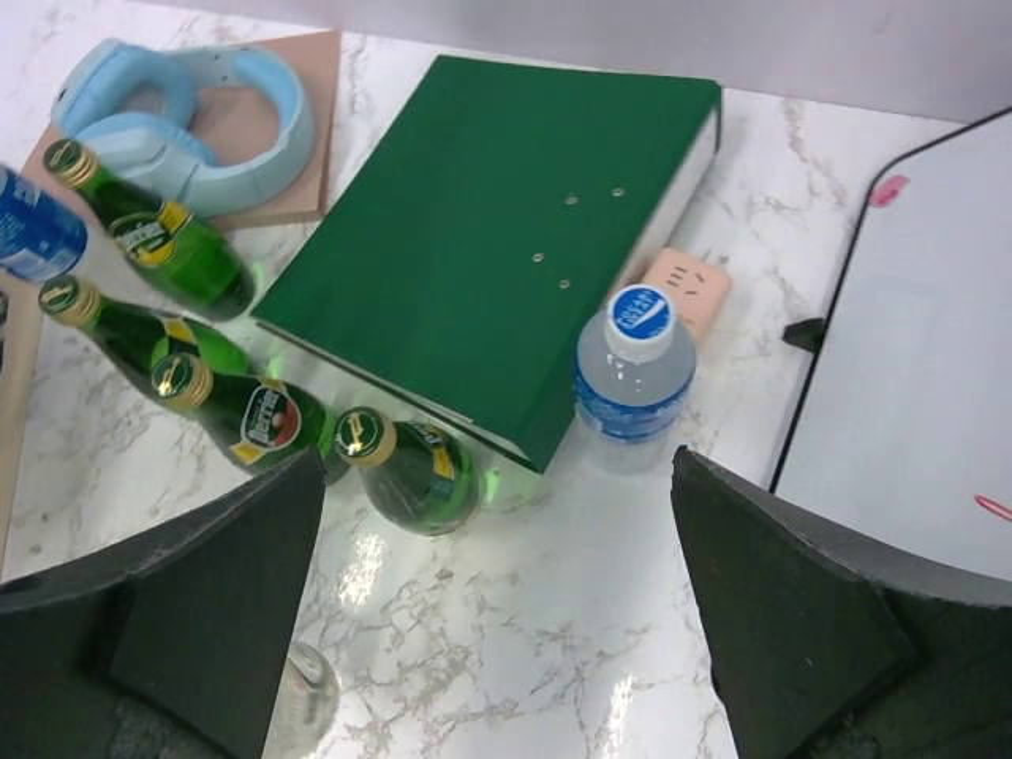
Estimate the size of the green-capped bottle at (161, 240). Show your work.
Physical span ~ 18.5 cm
Edges: (46, 153), (247, 306)
Apparent span = sqrt((247 - 46)**2 + (306 - 153)**2) = 253 px
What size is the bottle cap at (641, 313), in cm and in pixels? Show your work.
Physical span ~ 3.3 cm
Edges: (635, 361), (645, 285)
Apparent span = sqrt((645 - 635)**2 + (361 - 285)**2) = 77 px
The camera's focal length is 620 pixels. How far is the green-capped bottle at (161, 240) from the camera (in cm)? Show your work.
Distance = focal length * physical span / apparent span = 620 * 18.5 / 253 = 45.3 cm
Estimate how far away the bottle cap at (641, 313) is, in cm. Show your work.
Distance = focal length * physical span / apparent span = 620 * 3.3 / 77 = 26.6 cm
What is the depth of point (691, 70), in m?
0.548
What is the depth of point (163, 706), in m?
0.079
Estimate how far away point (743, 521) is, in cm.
10.4
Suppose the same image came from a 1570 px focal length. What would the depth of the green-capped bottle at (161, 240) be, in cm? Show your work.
Distance = focal length * physical span / apparent span = 1570 * 18.5 / 253 = 114.8 cm
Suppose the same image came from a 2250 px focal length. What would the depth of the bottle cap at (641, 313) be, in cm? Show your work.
Distance = focal length * physical span / apparent span = 2250 * 3.3 / 77 = 96.4 cm
